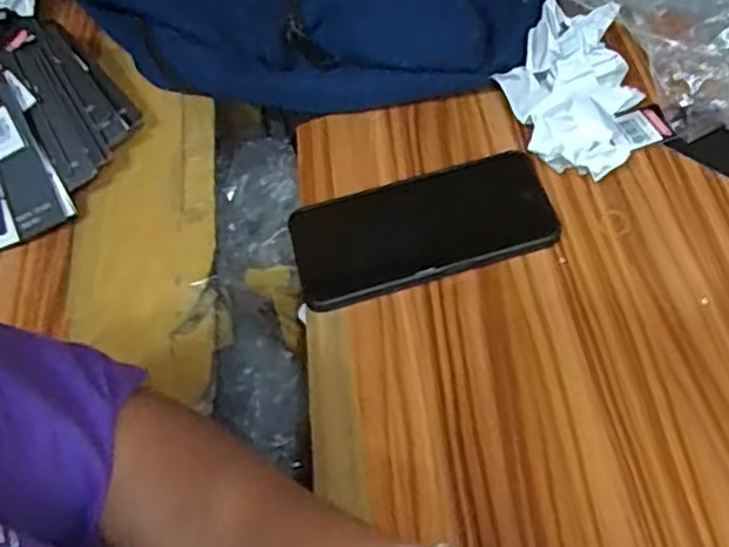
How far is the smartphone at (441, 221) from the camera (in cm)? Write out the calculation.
Edge pixels: (295, 265), (546, 193)
Actual span across the line of sight ≈ 17.2 cm
Apparent span = √((546 − 295)² + (265 − 193)²) = 261 px
Focal length ≈ 760 px
Depth = focal length × actual span / apparent span = 760 × 17.2 / 261 = 50.1 cm
